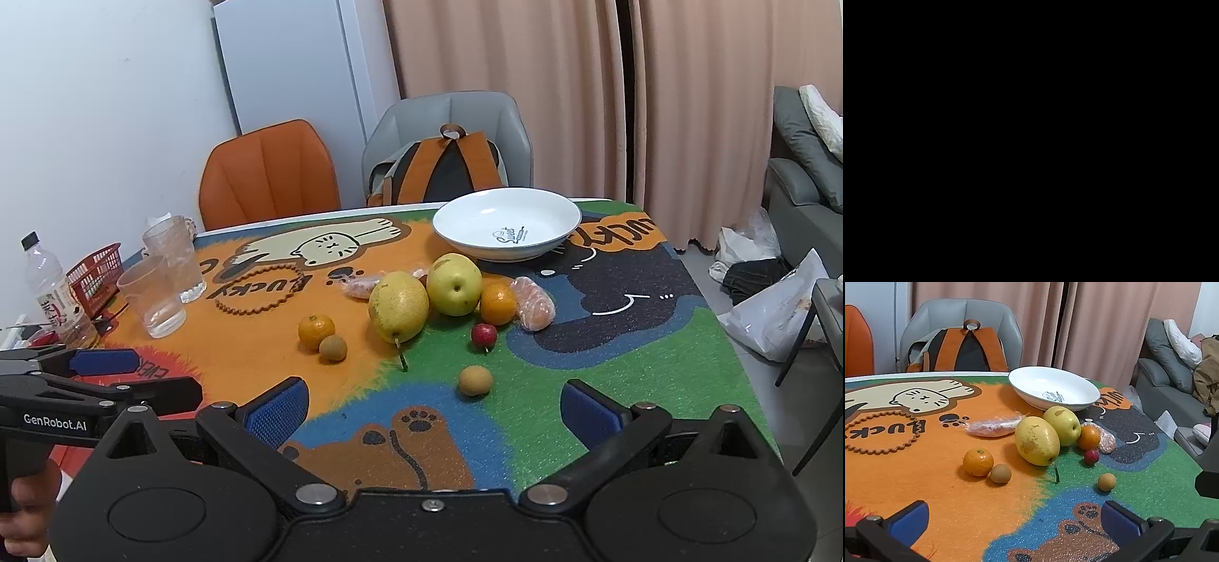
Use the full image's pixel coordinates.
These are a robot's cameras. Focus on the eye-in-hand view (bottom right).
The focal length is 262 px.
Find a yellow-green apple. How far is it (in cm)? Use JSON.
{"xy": [1062, 420], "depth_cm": 39.0}
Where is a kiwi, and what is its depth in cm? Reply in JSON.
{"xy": [1000, 473], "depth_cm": 33.0}
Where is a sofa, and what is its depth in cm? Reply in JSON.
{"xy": [1176, 404], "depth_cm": 165.0}
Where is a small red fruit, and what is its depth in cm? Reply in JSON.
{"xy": [1092, 456], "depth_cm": 38.6}
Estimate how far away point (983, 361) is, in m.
0.86
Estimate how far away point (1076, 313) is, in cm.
163.9
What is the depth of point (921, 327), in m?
0.88
